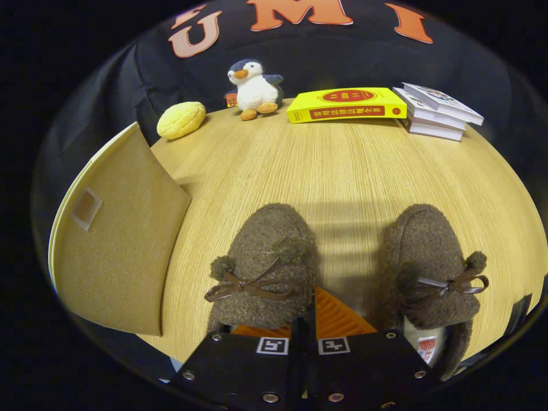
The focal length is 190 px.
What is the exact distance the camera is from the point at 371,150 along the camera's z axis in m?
0.28

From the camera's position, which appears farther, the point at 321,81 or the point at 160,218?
the point at 321,81

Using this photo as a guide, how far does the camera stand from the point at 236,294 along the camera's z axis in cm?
10.2

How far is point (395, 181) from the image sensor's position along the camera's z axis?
0.23 metres

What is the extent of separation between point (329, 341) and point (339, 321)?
0.088 feet

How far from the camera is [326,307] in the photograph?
0.10 metres

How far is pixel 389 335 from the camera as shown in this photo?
2.13 inches

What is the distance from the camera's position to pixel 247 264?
0.12 metres

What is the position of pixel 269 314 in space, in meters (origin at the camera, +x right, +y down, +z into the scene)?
(-0.005, 0.070, 0.090)

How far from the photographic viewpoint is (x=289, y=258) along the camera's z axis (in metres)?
0.12

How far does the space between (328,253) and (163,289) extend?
0.23 meters

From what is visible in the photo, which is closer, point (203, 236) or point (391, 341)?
point (391, 341)

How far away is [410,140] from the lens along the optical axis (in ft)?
0.92

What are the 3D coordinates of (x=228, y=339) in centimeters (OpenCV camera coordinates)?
(-2.5, 7.0, 6.4)

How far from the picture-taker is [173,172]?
39.3 cm

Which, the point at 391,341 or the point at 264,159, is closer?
the point at 391,341

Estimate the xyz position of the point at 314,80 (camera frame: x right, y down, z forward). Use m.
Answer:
(0.119, -0.522, 0.519)

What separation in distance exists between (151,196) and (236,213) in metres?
0.13

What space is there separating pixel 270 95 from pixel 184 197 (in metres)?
0.39

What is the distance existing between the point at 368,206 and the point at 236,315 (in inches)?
7.98

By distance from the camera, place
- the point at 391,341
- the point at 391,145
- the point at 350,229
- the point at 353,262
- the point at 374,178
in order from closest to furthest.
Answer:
the point at 391,341 → the point at 353,262 → the point at 350,229 → the point at 374,178 → the point at 391,145

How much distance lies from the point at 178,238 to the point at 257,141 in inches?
10.44

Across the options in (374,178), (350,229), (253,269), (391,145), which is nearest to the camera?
(253,269)
